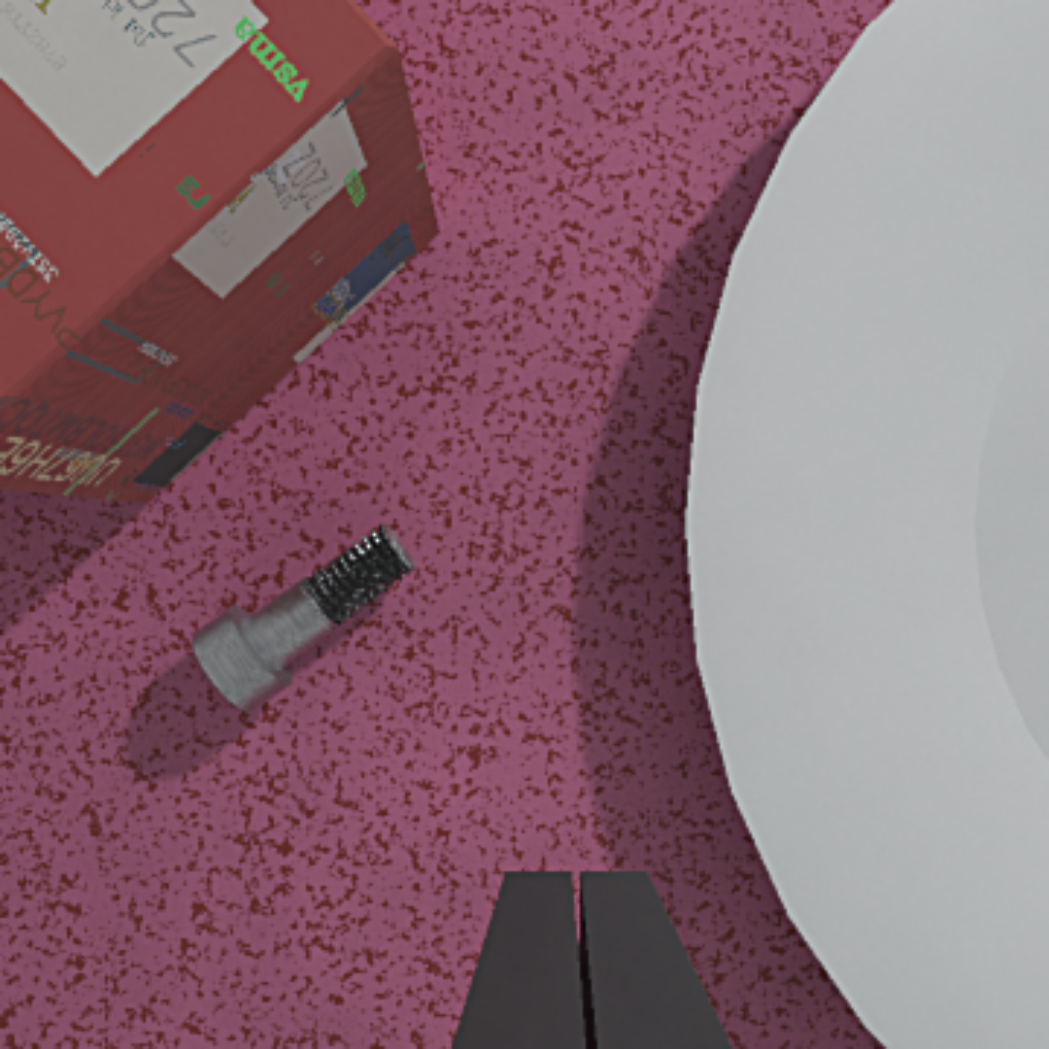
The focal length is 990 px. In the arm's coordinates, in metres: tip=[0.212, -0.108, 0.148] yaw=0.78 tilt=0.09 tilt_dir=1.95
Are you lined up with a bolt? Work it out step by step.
Bolt: pixel (295, 622)
Spot straight below the gripper: (550, 778)
Error right in the image ≈ -0.039 m
Error up in the image ≈ 0.027 m
Image right, in the arm's axes = (cos(yaw), sin(yaw)) = (cos(0.78), sin(0.78)) = (0.711, 0.703)
Image up, in the arm's axes = (-sin(yaw), cos(yaw)) = (-0.703, 0.711)
Move = error right * image right + error up * image up = -0.039 * (0.711, 0.703) + 0.027 * (-0.703, 0.711) = (-0.047, -0.008) m
Goal = tip + move = (0.212, -0.108) + (-0.047, -0.008) = (0.165, -0.116) m
Length of the move = sqrt((-0.047)^2 + (-0.008)^2) = 0.048 m
Lined up (within 0.02 m)? 0.048 >= 0.02, so no
